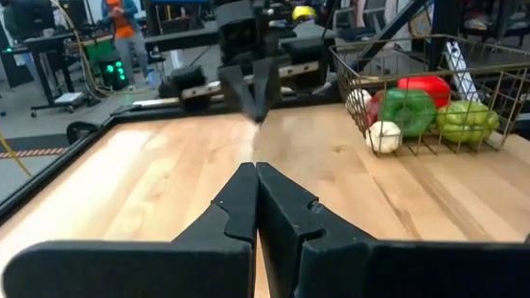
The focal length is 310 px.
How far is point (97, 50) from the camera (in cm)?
523.3
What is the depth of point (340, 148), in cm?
48.7
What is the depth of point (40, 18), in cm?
393.1
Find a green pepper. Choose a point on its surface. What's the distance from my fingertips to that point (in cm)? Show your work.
Where the fingertips would meet: at (255, 182), depth: about 11.0 cm
Green pepper: at (408, 109), depth: about 45.5 cm
Forward = object depth - fingertip depth = 45.5 - 11.0 = 34.5 cm
Right of the fingertips: about 25.9 cm
Down from the fingertips: about -4.7 cm
Total distance = sqrt(forward^2 + right^2 + down^2) = sqrt(34.5^2 + 25.9^2 + (-4.7)^2) = 43.4 cm
